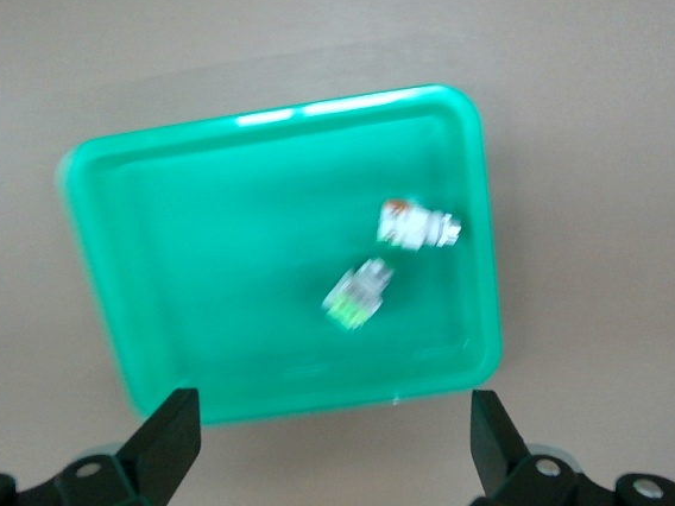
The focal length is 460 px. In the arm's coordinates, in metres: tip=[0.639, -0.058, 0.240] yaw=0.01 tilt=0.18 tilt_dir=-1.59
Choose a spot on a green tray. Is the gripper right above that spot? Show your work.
Green tray: pixel (218, 226)
Spot straight below the gripper: (355, 224)
Offset right in the picture ≈ -0.120 m
Offset up in the picture ≈ 0.000 m
Picture right, in the arm's axes = (cos(yaw), sin(yaw)) = (cos(0.01), sin(0.01)) = (1.000, 0.010)
Picture up, in the arm's axes = (-sin(yaw), cos(yaw)) = (-0.010, 1.000)
Move = offset right × picture right + offset up × picture up = -0.120 × (1.000, 0.010) + 0.000 × (-0.010, 1.000) = (-0.120, -0.001) m
Target = tip + move = (0.639, -0.058) + (-0.120, -0.001) = (0.519, -0.059) m
Length of the move = √((-0.120)² + (-0.001)²) = 0.120 m
Lined up (within 0.02 m)? 0.120 ≥ 0.02, so no
